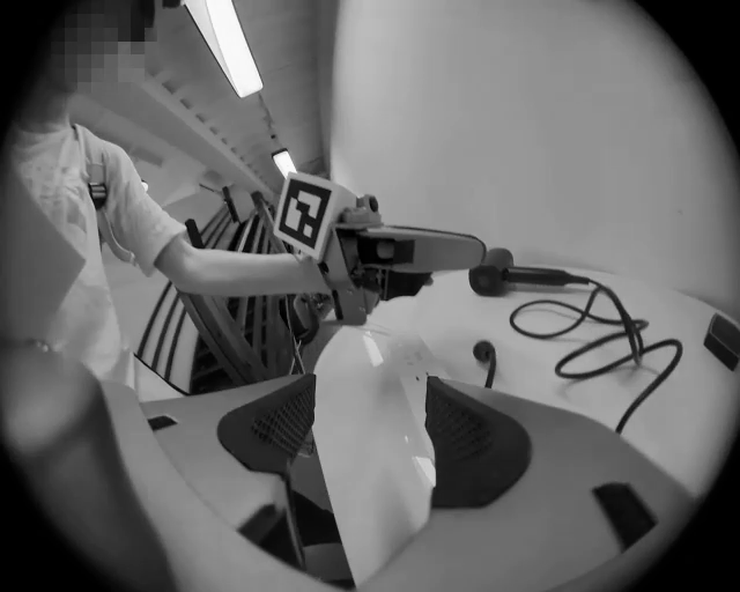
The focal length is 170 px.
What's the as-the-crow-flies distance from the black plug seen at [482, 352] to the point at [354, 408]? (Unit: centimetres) ~18.6 cm
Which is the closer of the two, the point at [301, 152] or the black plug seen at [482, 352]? Should be the black plug seen at [482, 352].
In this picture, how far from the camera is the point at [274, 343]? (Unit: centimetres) Looks like 158.5 cm.
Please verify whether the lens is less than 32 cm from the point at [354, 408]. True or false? True
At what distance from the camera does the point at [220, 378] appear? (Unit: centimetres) 128.1 cm.
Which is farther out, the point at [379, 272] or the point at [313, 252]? The point at [379, 272], it's more distant.
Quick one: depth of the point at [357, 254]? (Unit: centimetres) Approximately 16.3 cm.
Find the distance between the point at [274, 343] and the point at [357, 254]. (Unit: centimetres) approx 179.5 cm
